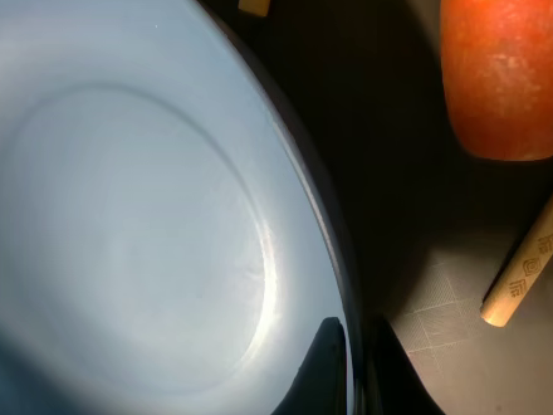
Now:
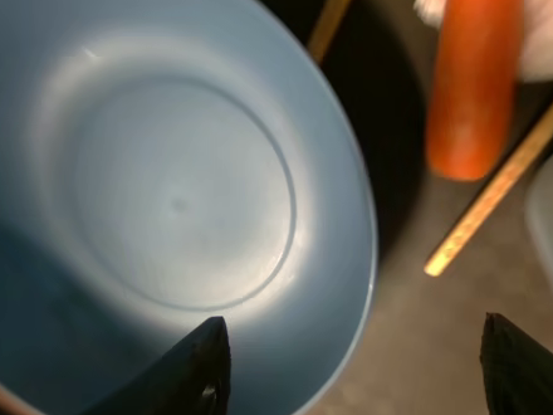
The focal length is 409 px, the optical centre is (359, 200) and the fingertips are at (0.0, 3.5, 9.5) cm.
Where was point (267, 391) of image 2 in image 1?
out of view
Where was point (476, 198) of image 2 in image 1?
out of view
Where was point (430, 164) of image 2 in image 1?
[460, 143]
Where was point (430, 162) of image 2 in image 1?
[459, 140]
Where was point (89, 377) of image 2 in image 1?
out of view
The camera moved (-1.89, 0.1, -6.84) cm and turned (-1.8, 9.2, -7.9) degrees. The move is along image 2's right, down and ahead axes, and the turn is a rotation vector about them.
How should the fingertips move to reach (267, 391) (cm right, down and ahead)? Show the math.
In image 1: out of view, so can't triangulate
Depth ≈ 18.4 cm
Right of the camera = (x − centre x) × depth ÷ focal length = (267 − 359) × 18.4 ÷ 409 = -4.1 cm
Down from the camera = (y − centre y) × depth ÷ focal length = (391 − 200) × 18.4 ÷ 409 = 8.6 cm
Offset = (right, down, depth) − fingertips = (-4.1, 8.6, 18.4) − (0.0, 3.5, 9.5) = (-4.1, 5.1, 8.9) cm
Is that point where the fingertips would close? no
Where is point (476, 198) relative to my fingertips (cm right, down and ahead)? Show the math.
In image 1: out of view, so can't triangulate
Depth ≈ 17.8 cm
Right of the camera = (x − centre x) × depth ÷ focal length = (476 − 359) × 17.8 ÷ 409 = 5.1 cm
Down from the camera = (y − centre y) × depth ÷ focal length = (198 − 200) × 17.8 ÷ 409 = -0.1 cm
Offset = (right, down, depth) − fingertips = (5.1, -0.1, 17.8) − (0.0, 3.5, 9.5) = (5.1, -3.6, 8.3) cm
Is that point where the fingertips would close? no
